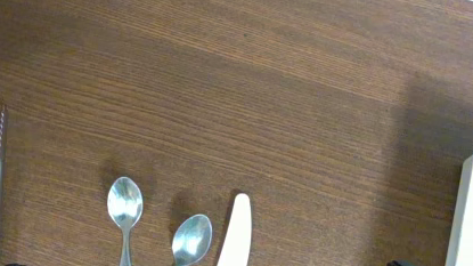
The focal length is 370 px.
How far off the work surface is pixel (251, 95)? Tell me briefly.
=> Its height is 0 mm.
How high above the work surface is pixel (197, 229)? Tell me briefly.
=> It's 21 mm up.
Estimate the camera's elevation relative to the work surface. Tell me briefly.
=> It's 308 mm up.
